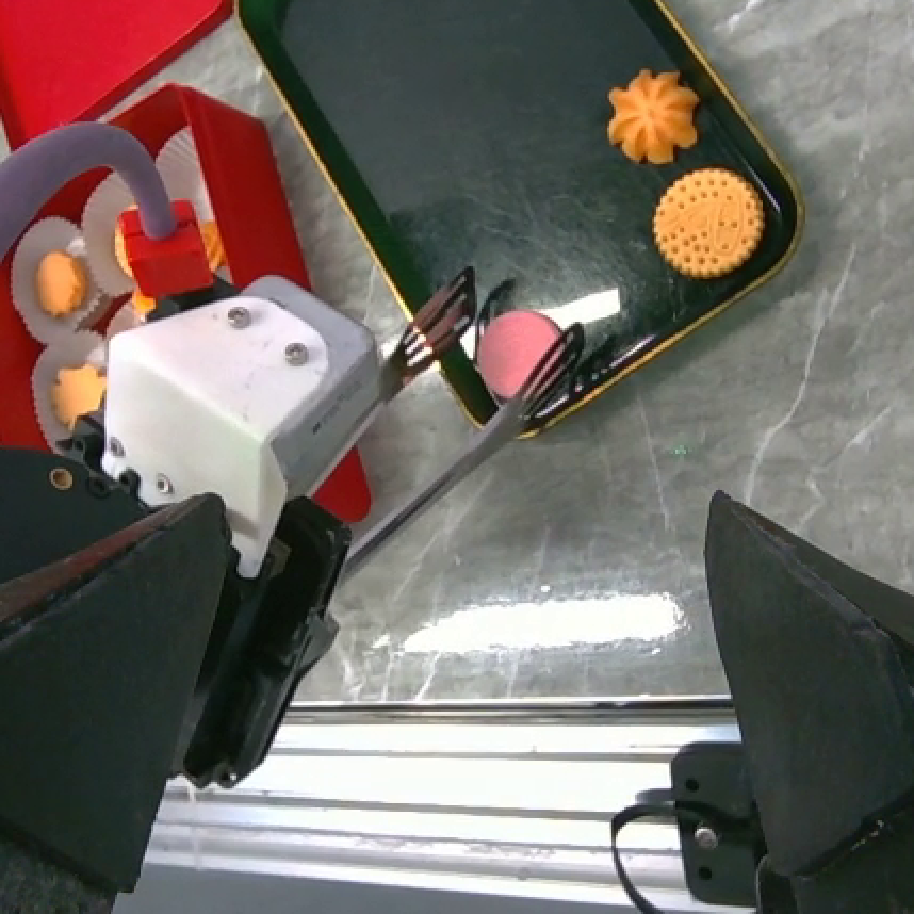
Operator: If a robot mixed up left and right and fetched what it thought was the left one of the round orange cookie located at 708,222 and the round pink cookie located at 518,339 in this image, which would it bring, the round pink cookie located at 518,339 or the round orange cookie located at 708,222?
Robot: The round orange cookie
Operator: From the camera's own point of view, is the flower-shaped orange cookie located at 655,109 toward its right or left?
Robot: Right
